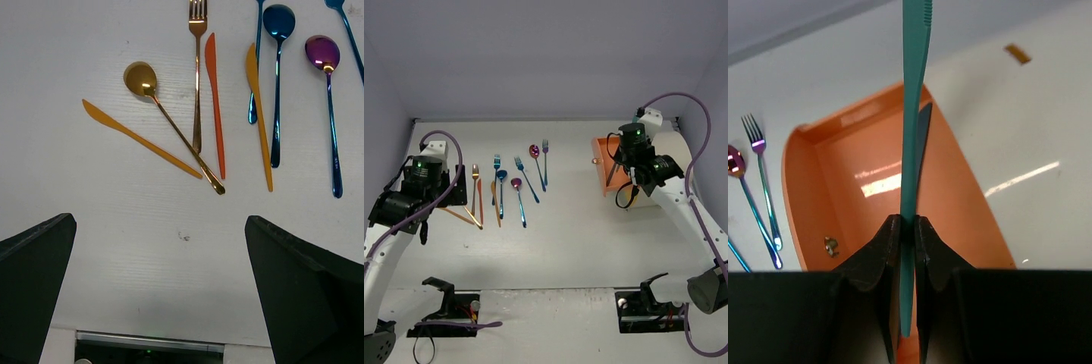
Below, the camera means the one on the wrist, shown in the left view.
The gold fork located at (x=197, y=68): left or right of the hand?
right

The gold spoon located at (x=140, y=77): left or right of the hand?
left

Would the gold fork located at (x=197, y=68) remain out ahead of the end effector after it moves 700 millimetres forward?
no

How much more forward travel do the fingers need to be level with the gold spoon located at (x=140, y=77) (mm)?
263

